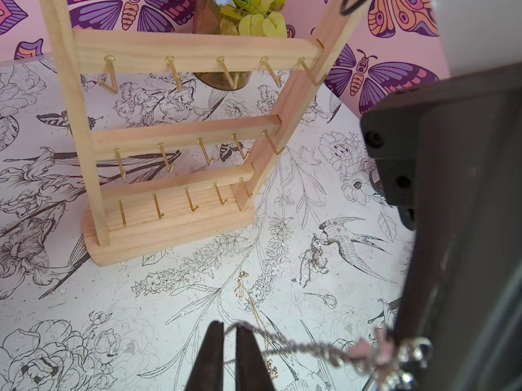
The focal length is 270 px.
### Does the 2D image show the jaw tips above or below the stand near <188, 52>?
The jaw tips appear below the stand near <188, 52> in the 2D image.

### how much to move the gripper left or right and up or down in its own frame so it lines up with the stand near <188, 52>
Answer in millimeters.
Move the gripper 31 mm left and 79 mm up.

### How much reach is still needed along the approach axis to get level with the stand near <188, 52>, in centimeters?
15.1 cm in the pointing direction.

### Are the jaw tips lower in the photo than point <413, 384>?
No.

